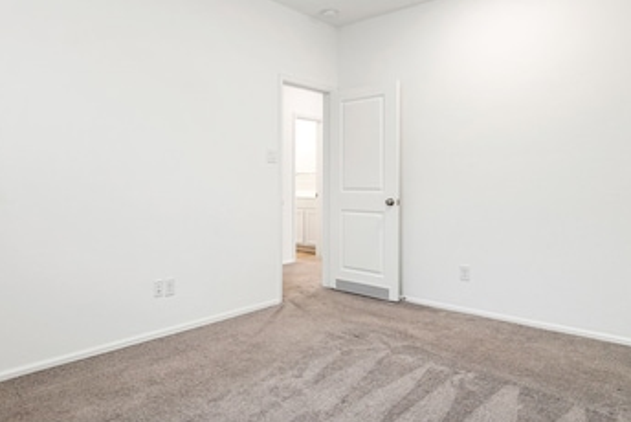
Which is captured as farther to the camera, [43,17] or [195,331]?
[195,331]

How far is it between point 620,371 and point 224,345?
244 cm

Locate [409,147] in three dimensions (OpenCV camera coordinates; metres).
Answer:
(0.85, -0.62, 4.49)

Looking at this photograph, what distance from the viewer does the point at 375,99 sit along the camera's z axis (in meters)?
4.55

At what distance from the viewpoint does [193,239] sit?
136 inches

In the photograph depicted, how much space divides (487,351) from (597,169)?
155 cm

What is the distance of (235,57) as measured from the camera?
3.74m

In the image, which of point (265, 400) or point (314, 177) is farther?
point (314, 177)

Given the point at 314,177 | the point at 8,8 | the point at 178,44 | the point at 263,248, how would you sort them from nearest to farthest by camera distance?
the point at 8,8, the point at 178,44, the point at 263,248, the point at 314,177

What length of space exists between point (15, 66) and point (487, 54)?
11.7 ft

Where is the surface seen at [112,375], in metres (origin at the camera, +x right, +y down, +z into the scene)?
(-1.20, 0.96, 2.57)

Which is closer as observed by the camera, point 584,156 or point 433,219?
point 584,156

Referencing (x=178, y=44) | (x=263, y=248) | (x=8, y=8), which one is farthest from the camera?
(x=263, y=248)

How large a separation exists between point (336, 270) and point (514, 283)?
1664 millimetres

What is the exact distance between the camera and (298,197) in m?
7.75

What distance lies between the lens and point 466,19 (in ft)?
13.4

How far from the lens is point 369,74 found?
4677 millimetres

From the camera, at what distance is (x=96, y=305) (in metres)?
2.83

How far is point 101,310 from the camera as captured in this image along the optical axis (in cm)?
286

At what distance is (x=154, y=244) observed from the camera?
316 centimetres

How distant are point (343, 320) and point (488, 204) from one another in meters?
1.57

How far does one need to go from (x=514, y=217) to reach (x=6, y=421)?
374 centimetres

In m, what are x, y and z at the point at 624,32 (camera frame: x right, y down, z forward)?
(2.11, -1.26, 3.46)
